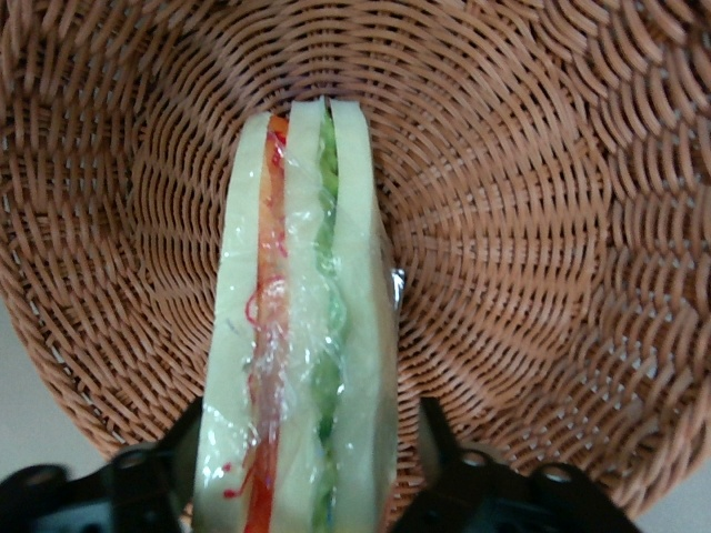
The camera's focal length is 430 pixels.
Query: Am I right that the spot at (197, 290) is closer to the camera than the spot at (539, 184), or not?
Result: no
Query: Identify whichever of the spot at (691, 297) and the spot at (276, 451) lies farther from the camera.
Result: the spot at (691, 297)
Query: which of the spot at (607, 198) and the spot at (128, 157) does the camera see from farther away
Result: the spot at (128, 157)
